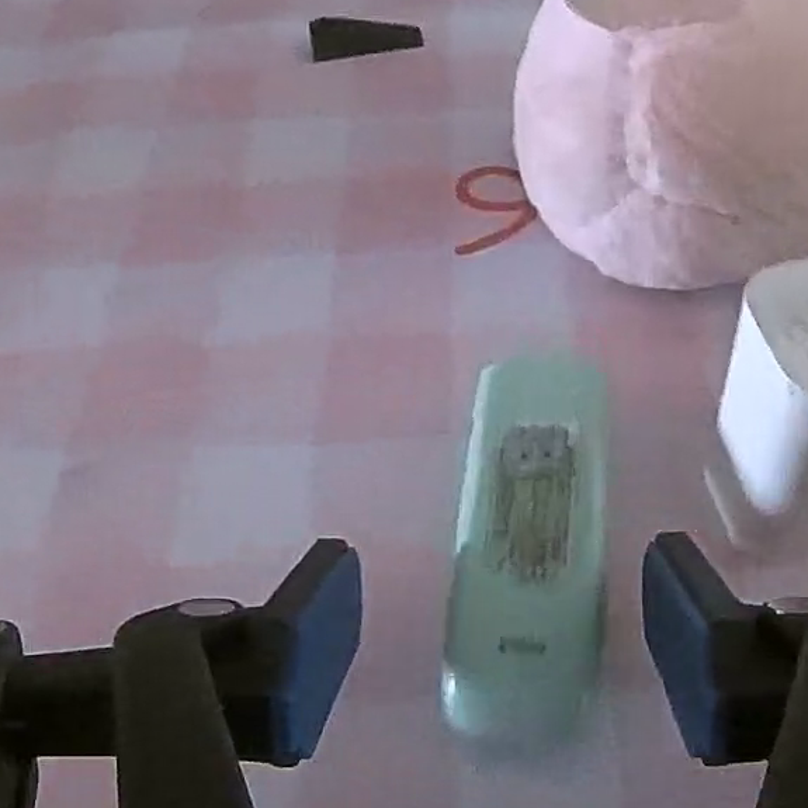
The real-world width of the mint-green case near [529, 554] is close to twenty-five millimetres.
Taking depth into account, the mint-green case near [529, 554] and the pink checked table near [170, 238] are one hundred twenty-seven millimetres apart.
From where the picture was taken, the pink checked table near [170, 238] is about two hundred forty-two millimetres away.
